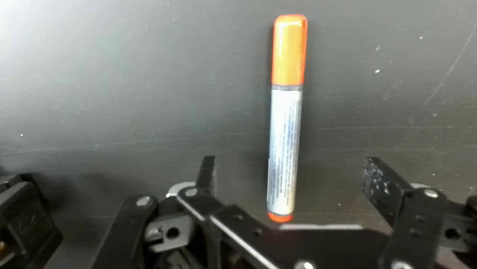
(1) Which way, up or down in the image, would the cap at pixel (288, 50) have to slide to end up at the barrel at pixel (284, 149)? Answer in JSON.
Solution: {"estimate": "down"}
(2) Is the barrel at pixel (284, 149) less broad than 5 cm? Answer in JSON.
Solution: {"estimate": true}
